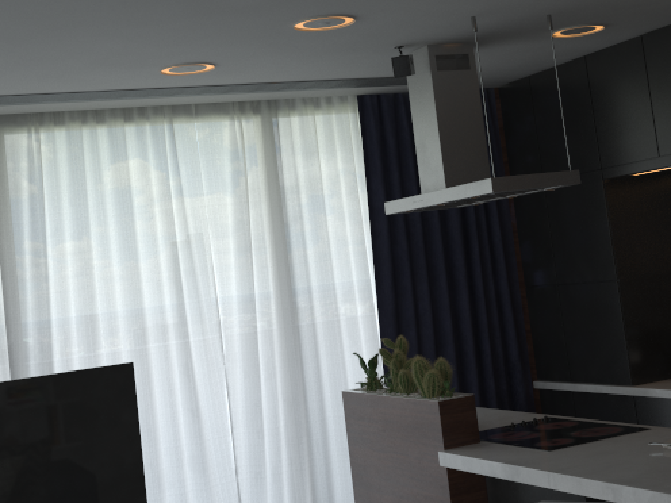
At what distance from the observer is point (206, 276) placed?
656 cm

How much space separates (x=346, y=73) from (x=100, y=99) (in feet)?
4.07

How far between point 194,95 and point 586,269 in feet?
7.71

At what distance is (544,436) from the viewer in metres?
5.09

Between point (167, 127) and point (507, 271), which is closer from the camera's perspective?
point (167, 127)

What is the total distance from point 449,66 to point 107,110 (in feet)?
6.16

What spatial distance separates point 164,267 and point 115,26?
2.30 meters

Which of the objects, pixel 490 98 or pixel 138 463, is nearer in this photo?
pixel 138 463

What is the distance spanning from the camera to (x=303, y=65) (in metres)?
5.70

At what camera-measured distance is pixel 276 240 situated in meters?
6.74

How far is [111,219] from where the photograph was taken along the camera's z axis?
6.43 metres

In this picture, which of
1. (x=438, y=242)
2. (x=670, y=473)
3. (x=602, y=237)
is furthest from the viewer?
(x=438, y=242)

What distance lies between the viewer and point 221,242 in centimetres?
660

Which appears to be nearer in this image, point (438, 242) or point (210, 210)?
point (210, 210)

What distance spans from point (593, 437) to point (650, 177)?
6.86 feet

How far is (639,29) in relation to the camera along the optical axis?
5756 millimetres

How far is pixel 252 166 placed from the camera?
671 cm

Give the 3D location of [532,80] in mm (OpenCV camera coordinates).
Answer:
(1149, -997, 6877)

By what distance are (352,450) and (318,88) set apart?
1.92 m

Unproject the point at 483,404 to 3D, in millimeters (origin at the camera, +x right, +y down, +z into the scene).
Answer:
(882, 905, 7171)

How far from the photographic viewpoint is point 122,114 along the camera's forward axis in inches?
252

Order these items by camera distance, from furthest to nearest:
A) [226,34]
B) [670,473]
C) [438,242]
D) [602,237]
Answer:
[438,242] → [602,237] → [226,34] → [670,473]

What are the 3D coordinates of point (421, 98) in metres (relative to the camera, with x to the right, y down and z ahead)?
(0.41, -0.73, 5.63)
